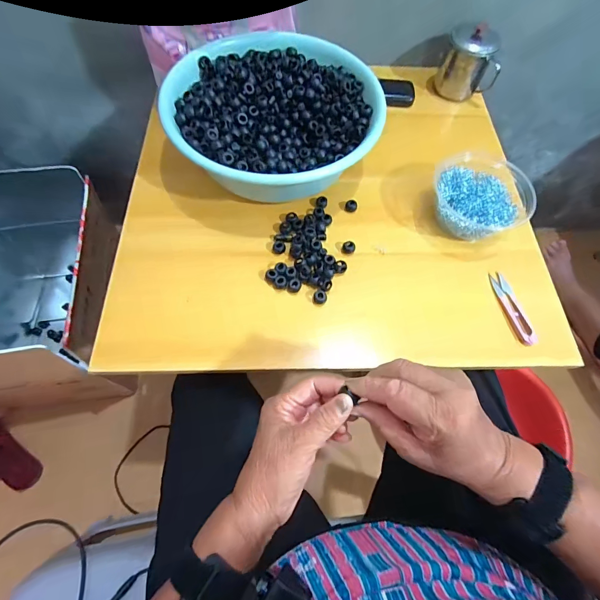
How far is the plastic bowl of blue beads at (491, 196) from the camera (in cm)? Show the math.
Endpoints: (434, 196), (536, 196)
Actual span: about 14.5 cm
Span in the image = 536 - 434 = 102 px
Focal length: about 340 px
Depth = focal length * actual span / span in the image = 340 * 14.5 / 102 = 48.3 cm
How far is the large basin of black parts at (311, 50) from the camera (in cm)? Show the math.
Endpoints: (158, 114), (386, 114)
Actual span: about 33.2 cm
Span in the image = 386 - 158 = 228 px
Depth = focal length * actual span / span in the image = 340 * 33.2 / 228 = 49.5 cm
